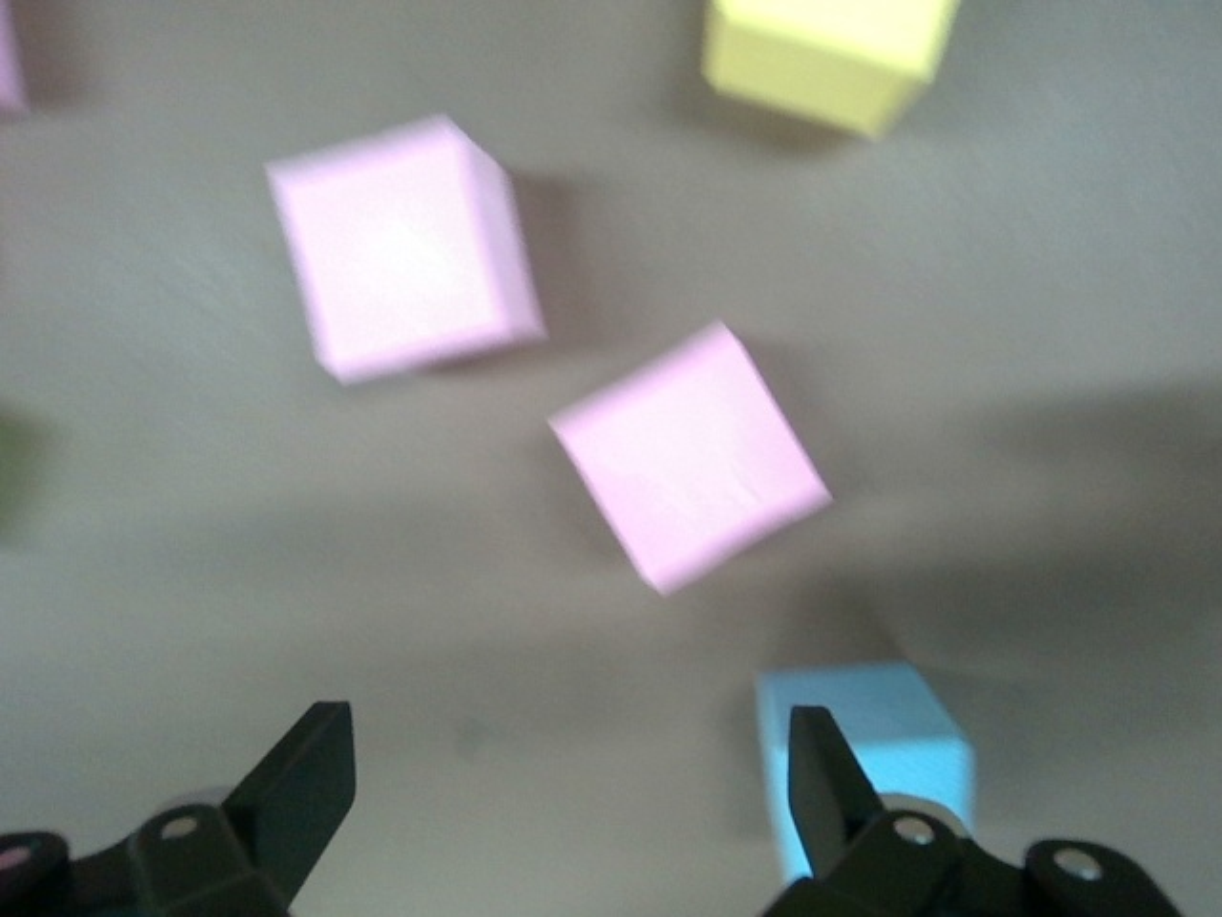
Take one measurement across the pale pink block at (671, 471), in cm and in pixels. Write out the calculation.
Real size ≈ 6.2 cm
Edge pixels: (603, 511), (778, 409)
Size in pixels = √((778 - 603)² + (511 - 409)²) = 203 px
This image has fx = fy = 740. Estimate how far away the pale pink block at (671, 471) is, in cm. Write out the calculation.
Depth = focal length · real size / size in pixels = 740 · 6.2 / 203 = 22.6 cm
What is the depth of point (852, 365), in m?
0.273
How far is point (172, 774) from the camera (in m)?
0.332
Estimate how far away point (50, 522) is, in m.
0.315
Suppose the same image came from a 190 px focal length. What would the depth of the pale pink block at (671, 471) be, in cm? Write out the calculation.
Depth = focal length · real size / size in pixels = 190 · 6.2 / 203 = 5.8 cm
